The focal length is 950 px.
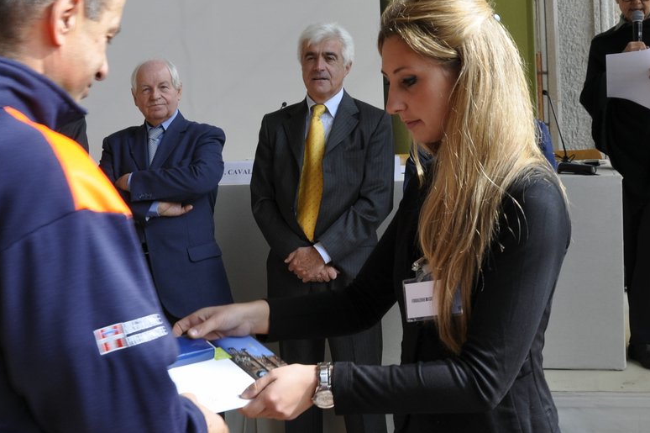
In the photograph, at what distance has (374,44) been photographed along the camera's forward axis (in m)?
5.13

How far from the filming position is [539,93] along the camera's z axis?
5.89 metres

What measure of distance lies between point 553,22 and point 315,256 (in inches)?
184

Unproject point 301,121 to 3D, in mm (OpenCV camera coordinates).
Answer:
(-103, -399, 3995)

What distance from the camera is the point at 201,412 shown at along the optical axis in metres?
1.20

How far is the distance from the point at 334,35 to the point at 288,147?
1.65 ft

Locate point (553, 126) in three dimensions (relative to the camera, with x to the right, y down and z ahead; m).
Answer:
(1.64, -0.65, 7.01)

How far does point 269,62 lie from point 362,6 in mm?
600

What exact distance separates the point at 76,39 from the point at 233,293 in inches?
138

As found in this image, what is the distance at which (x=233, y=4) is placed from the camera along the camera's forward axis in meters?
5.28

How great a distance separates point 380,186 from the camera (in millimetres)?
3929

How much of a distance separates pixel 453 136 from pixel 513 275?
230 millimetres

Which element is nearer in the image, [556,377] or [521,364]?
[521,364]

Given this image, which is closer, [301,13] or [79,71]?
[79,71]

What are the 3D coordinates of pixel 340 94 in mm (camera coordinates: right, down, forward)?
(63, -512, 4003)

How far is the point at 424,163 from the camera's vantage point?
6.96 ft

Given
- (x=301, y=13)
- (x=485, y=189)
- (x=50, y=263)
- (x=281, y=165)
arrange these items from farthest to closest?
1. (x=301, y=13)
2. (x=281, y=165)
3. (x=485, y=189)
4. (x=50, y=263)

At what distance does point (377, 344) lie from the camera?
3992mm

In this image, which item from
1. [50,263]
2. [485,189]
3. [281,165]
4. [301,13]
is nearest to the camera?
[50,263]

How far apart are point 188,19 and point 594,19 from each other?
3.66 m

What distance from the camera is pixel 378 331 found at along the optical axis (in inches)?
159

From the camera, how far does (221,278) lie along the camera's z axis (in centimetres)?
403

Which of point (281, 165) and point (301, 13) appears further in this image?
point (301, 13)
